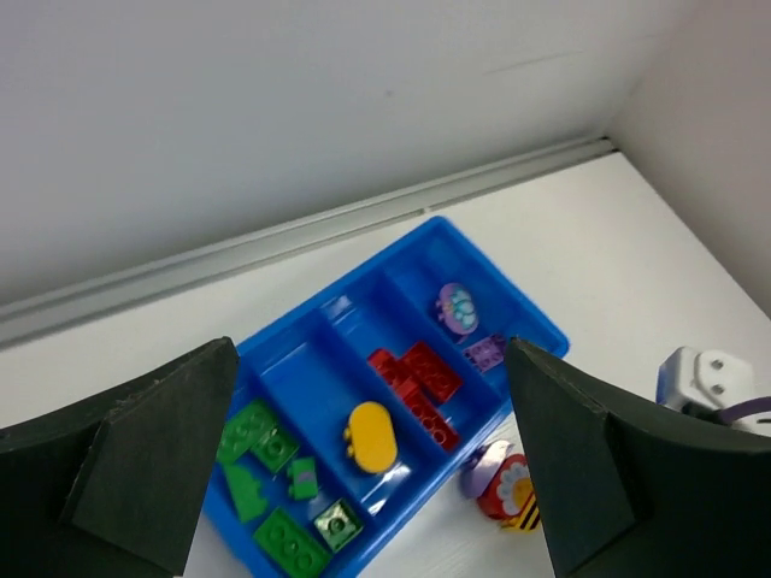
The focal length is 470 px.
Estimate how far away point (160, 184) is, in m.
0.460
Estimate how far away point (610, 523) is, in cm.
8.0
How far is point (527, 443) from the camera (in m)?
0.128
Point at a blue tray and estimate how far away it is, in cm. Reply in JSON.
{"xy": [315, 377], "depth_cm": 48.3}
